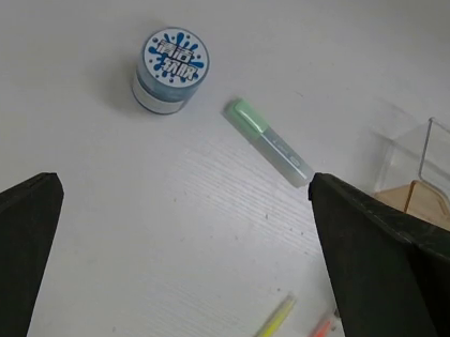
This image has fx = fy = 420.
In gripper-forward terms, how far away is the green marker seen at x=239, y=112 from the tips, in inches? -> 8.5 in
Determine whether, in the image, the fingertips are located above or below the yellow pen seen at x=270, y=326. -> above
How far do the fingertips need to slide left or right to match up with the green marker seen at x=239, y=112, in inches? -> 1.8 in to the right
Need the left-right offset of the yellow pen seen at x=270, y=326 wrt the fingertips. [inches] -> 2.9 in to the right
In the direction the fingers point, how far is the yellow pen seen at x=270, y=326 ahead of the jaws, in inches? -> 1.1 in
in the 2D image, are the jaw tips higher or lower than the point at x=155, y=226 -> higher
